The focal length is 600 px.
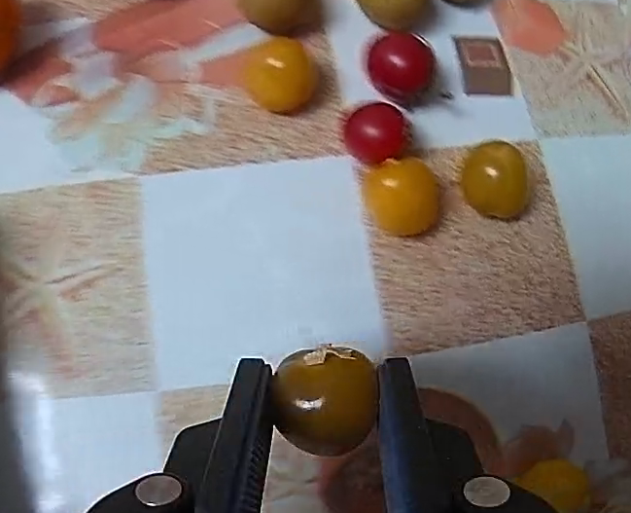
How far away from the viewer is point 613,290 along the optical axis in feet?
0.598

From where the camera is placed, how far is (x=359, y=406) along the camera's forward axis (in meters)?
0.115

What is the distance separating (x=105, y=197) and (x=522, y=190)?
0.126 metres

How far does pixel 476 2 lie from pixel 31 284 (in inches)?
7.27

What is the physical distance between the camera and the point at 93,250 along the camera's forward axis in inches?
6.58

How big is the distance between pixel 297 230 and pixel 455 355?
5.9cm

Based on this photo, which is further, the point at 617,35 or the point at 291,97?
the point at 617,35

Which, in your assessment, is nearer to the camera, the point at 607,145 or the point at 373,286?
the point at 373,286

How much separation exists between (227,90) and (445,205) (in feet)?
0.258

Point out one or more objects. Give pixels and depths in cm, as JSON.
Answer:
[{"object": "dark yellow cherry tomato", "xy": [326, 400], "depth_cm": 11.3}]

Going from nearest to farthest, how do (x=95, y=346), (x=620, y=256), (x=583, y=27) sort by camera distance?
(x=95, y=346) → (x=620, y=256) → (x=583, y=27)

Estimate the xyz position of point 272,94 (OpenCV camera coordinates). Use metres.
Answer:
(-0.013, -0.048, 0.174)

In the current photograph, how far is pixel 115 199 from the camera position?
172 mm

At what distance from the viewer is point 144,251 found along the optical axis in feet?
0.554

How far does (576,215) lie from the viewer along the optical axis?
0.616 ft

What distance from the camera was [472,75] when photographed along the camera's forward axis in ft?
0.650

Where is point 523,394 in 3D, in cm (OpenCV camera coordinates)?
(6.2, 4.2, 17.0)

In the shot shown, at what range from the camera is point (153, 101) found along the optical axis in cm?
18.2
